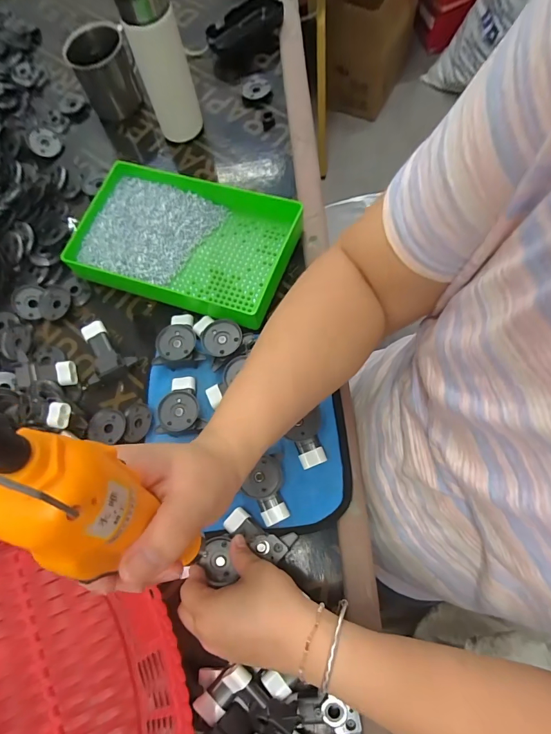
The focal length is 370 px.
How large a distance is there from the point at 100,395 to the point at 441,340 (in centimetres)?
36.4

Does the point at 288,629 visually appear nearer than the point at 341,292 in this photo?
Yes

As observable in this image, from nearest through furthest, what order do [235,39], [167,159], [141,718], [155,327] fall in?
[141,718]
[155,327]
[167,159]
[235,39]

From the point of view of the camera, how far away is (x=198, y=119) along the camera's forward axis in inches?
23.19

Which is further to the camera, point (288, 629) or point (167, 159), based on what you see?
point (167, 159)

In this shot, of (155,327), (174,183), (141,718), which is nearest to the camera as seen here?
(141,718)

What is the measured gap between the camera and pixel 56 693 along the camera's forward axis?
239mm

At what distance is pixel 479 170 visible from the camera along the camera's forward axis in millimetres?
225

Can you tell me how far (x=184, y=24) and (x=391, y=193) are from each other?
612 millimetres

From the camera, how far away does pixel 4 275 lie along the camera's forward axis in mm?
492

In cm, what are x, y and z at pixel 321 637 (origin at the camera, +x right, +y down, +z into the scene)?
(3.1, 18.0, 20.6)

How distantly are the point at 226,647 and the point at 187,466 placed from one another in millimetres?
148

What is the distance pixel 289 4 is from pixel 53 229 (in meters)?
0.478

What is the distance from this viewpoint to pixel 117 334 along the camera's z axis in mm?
461

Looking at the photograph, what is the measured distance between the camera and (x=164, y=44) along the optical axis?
1.669ft

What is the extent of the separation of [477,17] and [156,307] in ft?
6.085

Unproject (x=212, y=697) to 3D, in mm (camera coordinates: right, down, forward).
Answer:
(-53, 277, 251)

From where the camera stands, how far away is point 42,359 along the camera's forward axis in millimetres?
447

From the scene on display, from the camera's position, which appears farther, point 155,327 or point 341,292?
point 155,327

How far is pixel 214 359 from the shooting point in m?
0.403

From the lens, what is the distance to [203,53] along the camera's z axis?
673 millimetres

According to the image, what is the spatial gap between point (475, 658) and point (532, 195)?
0.935 ft

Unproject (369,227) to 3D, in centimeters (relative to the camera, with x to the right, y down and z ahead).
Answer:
(6.9, -9.0, 30.1)
